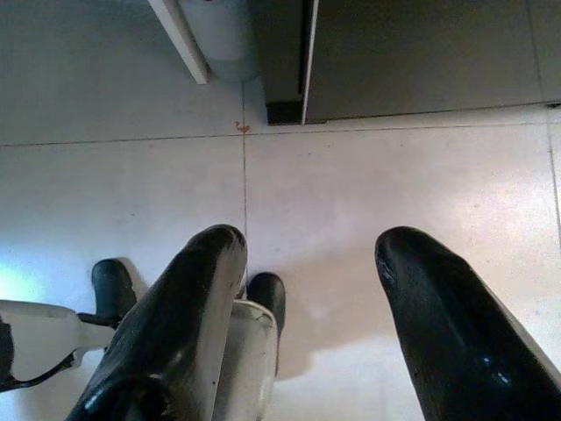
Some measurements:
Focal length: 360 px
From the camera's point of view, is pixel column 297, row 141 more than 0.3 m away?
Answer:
Yes
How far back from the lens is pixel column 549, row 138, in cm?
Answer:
65.9
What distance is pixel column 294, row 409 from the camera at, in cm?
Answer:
61.7
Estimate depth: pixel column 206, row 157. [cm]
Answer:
67.4
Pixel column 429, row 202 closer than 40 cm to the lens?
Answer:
No
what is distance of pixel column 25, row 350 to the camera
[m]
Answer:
0.367
